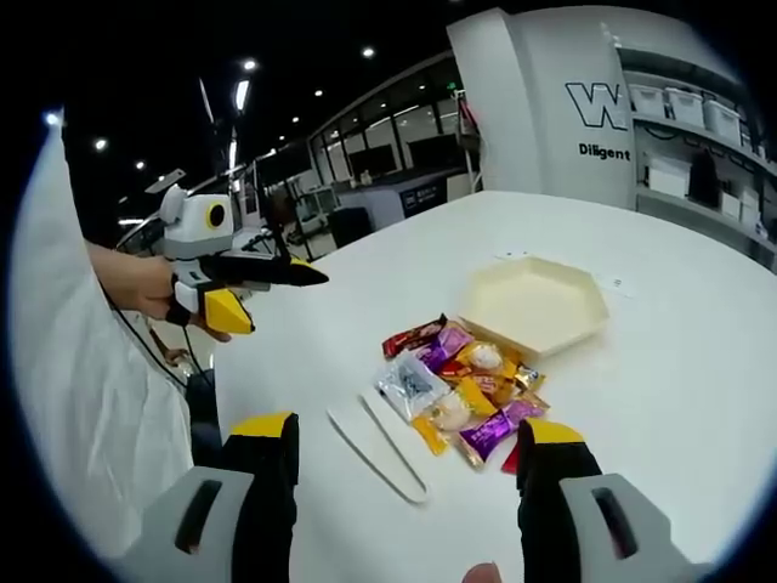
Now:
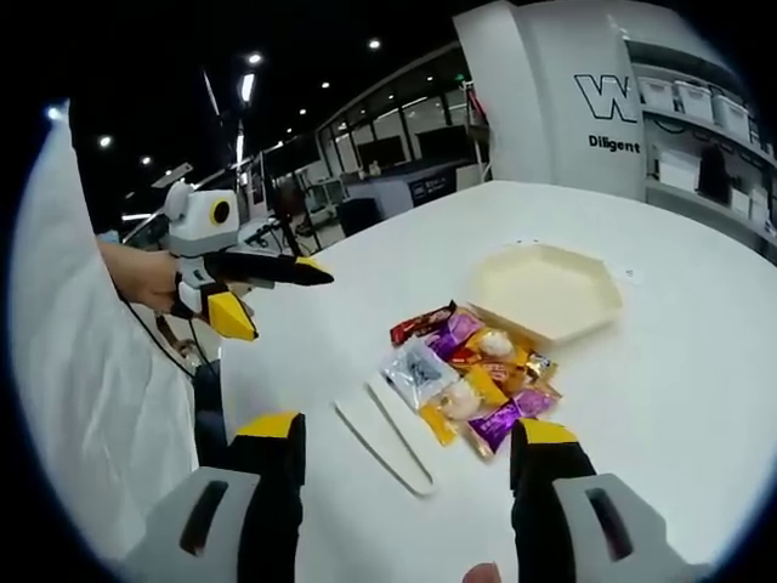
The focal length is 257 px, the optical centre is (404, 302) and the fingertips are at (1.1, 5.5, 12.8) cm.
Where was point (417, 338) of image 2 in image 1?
[408, 351]
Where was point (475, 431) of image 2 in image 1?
[466, 441]
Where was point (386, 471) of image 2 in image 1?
[380, 480]
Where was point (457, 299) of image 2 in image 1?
[447, 312]
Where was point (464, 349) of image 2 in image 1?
[454, 362]
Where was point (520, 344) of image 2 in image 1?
[508, 356]
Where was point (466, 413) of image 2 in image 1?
[457, 424]
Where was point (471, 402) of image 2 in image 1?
[462, 413]
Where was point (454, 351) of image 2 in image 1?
[445, 364]
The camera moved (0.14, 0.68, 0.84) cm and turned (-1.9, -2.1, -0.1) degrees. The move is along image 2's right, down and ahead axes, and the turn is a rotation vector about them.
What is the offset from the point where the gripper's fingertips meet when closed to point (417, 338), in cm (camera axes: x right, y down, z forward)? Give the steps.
In image 1: (408, 351)
Lens distortion: small
With the camera's turn undone = (408, 351) rotated by (1.9, 2.1, 0.1) degrees = (417, 342)
Parallax in y = 342 - 338 = 4 px, too small to triangulate
Estimated depth: about 29.3 cm
Right of the camera = (x - centre x) * depth / focal length = (417 - 404) * 29.3 / 257 = 1.5 cm
Down from the camera = (y - centre y) * depth / focal length = (338 - 302) * 29.3 / 257 = 4.1 cm
From the fingertips = (right, down, depth) - fingertips = (1.5, 4.1, 29.3) - (1.1, 5.5, 12.8) = (0.4, -1.4, 16.5) cm
Between the fingers? no
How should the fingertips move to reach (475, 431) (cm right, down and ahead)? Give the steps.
In image 1: (466, 441)
Lens distortion: too large to triangulate
Estimated depth: about 19.0 cm
Right of the camera: about 5.9 cm
Down from the camera: about 10.8 cm
From the fingertips = (right, down, depth) - fingertips = (5.9, 10.8, 19.0) - (1.1, 5.5, 12.8) = (4.8, 5.3, 6.2) cm
Between the fingers? no
